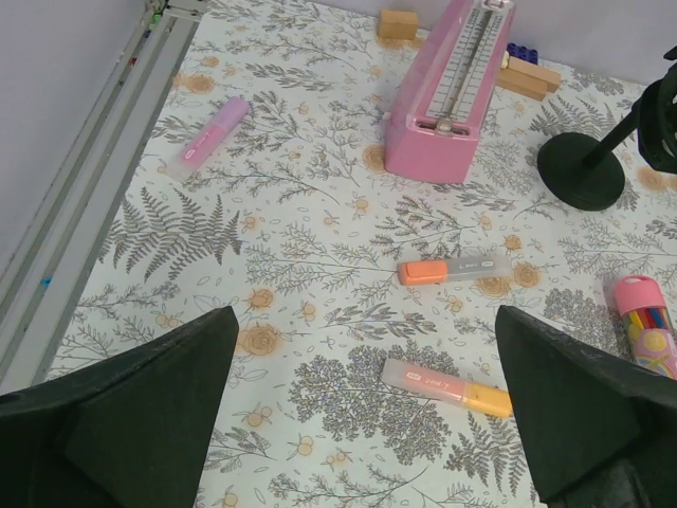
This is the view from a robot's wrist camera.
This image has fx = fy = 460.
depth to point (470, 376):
16.3 in.
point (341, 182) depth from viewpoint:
19.4 in.
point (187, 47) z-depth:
22.0 in.
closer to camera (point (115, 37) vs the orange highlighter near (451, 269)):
The orange highlighter near (451, 269).
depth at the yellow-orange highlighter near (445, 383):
15.4 in.
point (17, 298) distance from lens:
16.1 in.
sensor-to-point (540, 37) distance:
24.1 in.
